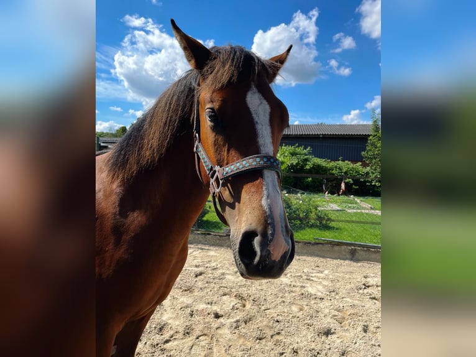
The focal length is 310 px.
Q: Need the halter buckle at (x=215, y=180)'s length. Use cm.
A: 7.0 cm.
